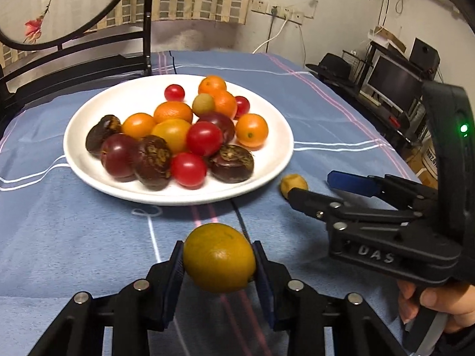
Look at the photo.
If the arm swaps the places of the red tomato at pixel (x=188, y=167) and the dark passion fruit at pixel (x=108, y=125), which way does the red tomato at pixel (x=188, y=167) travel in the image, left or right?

left

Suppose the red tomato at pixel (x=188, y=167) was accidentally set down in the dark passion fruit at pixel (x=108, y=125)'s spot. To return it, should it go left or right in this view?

right

